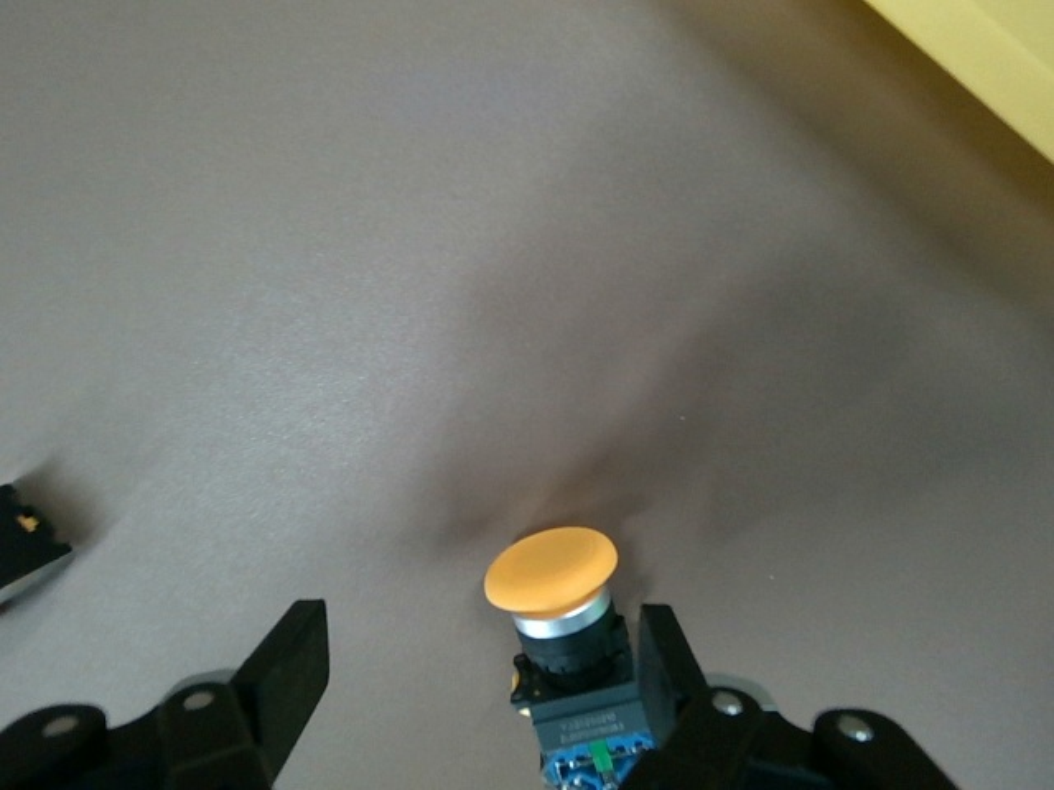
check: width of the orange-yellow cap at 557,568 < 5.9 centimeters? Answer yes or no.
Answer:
Yes.
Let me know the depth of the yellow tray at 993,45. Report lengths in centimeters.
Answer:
14.8 centimeters.
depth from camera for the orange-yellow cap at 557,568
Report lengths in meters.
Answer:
0.176 meters.
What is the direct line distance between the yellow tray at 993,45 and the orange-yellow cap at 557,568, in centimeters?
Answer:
16.7 centimeters.
